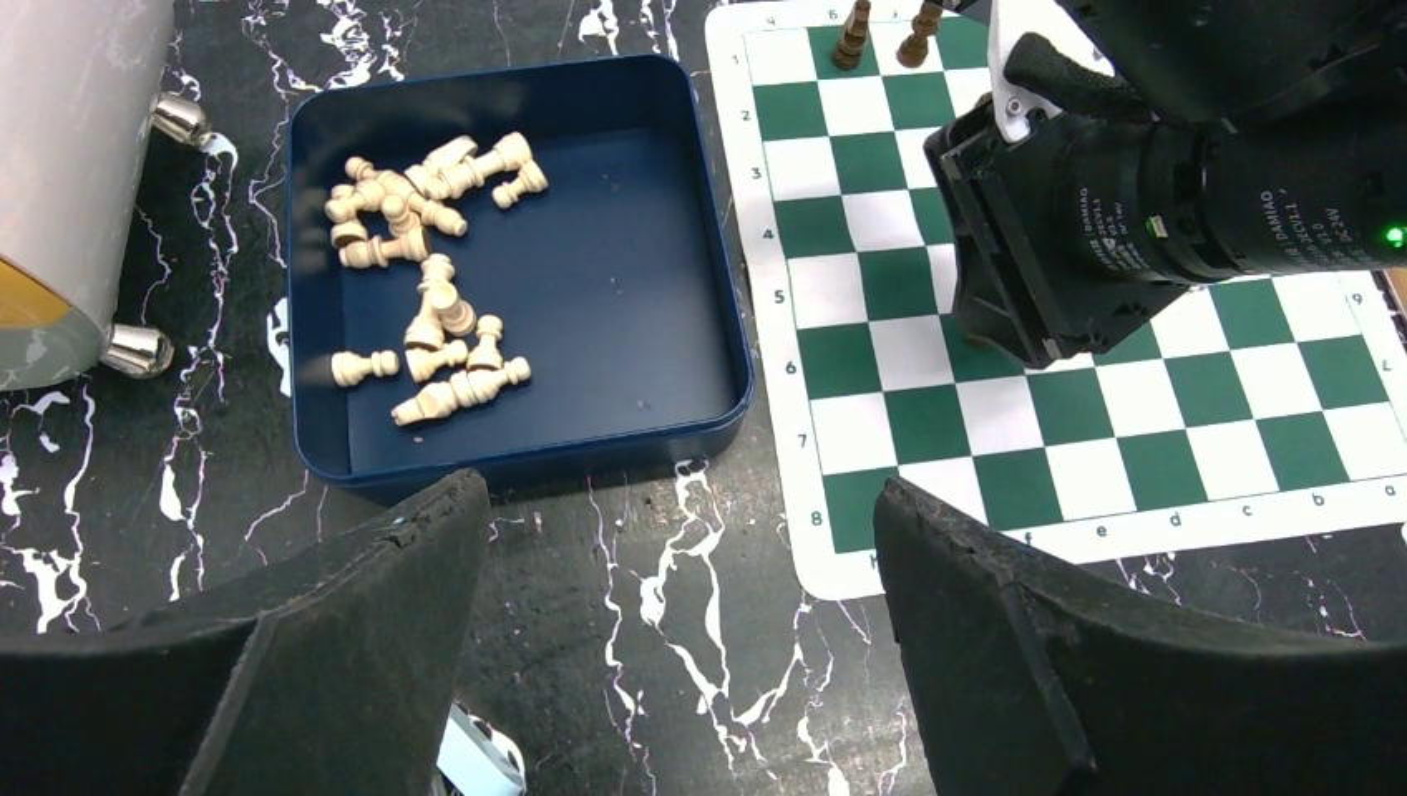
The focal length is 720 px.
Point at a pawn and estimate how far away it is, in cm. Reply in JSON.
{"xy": [530, 183], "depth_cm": 36.2}
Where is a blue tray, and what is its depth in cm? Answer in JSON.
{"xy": [598, 269], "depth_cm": 36.3}
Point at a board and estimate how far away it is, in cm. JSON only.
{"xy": [1208, 438], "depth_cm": 35.1}
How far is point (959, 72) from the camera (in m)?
0.406
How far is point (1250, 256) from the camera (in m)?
0.193
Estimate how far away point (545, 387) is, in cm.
34.4
